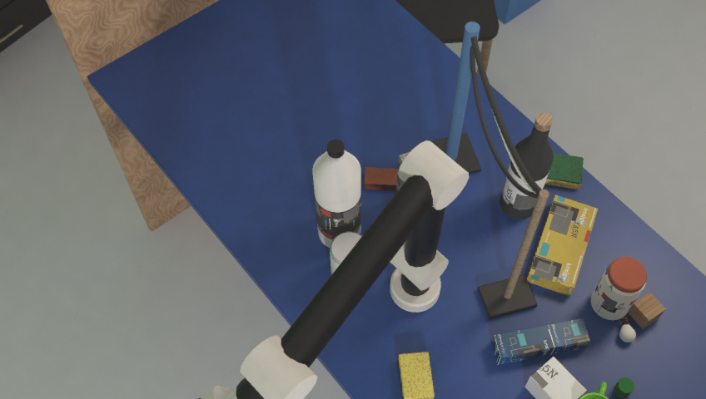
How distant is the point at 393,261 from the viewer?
62.24 inches

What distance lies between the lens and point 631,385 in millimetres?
1566

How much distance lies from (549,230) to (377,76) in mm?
538

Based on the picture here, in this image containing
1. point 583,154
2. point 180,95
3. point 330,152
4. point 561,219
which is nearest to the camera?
point 330,152

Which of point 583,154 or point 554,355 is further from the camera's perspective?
point 583,154

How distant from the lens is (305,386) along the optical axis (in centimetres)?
120.3

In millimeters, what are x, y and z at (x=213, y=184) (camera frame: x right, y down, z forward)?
(-295, -33, 1826)

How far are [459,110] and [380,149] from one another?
0.811 feet

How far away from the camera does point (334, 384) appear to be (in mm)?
2373

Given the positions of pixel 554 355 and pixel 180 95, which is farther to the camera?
pixel 180 95

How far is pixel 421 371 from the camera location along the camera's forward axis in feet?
5.209

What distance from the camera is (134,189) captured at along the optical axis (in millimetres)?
2407

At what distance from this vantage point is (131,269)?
2.554 m

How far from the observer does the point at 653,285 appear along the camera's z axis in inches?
66.94

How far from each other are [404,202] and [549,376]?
0.486 metres

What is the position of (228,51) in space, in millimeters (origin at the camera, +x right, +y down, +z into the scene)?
(-289, -344, 2008)

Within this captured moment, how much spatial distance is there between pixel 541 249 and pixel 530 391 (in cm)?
28.2
